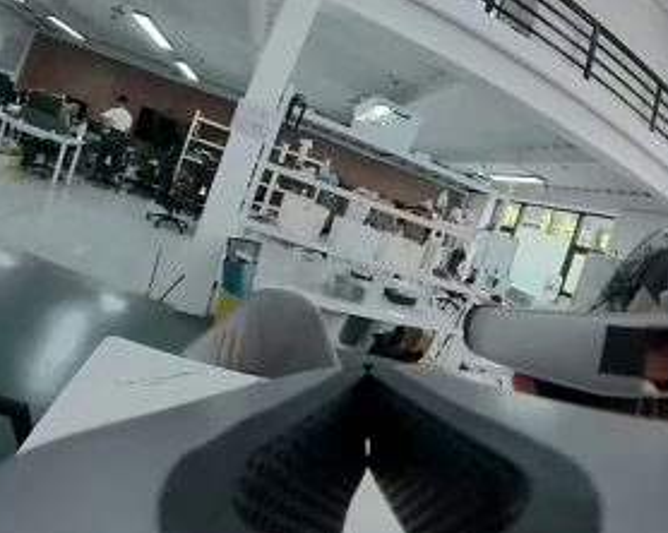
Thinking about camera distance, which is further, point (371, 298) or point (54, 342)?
point (371, 298)

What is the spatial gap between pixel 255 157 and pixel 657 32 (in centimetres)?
509.0

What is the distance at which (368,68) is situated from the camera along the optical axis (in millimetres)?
3589

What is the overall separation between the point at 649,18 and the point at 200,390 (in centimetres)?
567.0

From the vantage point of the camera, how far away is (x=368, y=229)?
2650 millimetres

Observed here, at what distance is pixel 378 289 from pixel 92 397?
248.4 centimetres

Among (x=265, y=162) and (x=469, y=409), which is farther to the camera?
(x=265, y=162)

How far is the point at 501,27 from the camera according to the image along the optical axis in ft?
7.094

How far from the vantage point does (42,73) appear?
4.986 meters

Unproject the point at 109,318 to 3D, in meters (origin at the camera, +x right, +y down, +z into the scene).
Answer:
(-1.305, 0.340, 2.007)

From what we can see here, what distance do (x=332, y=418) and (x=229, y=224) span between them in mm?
2333

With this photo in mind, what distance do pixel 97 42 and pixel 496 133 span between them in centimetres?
674.0

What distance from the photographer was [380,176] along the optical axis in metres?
6.430

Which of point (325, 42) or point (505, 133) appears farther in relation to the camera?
point (505, 133)

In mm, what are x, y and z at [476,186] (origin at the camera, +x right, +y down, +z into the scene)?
(1137, -615, 2699)

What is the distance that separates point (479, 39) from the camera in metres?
2.236

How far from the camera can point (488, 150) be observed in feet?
16.146

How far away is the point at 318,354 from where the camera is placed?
1.129m

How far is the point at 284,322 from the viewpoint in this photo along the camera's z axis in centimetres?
113.5

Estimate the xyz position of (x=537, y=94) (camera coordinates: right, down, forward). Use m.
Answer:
(1.657, -1.347, 2.456)

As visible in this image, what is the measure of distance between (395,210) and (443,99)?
1.828 meters

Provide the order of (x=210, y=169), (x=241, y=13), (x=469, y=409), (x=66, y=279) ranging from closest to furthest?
(x=469, y=409)
(x=66, y=279)
(x=241, y=13)
(x=210, y=169)

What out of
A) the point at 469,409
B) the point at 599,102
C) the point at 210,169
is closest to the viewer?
the point at 469,409
